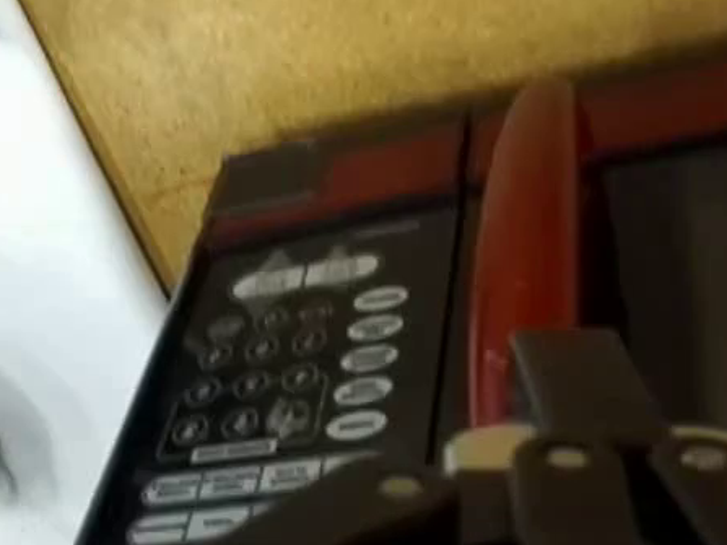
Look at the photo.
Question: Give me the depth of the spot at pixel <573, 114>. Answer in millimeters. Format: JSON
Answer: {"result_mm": 283}

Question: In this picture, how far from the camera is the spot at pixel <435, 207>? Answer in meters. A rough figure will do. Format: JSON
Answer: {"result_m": 0.39}

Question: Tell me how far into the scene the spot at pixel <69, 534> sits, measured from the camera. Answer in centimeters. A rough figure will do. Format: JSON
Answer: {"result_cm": 66}

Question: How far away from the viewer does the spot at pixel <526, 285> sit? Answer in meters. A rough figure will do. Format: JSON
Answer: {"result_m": 0.23}

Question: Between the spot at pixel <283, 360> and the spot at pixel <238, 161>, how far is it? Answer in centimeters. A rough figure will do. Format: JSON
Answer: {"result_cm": 12}

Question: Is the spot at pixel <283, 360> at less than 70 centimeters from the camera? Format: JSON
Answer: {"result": true}

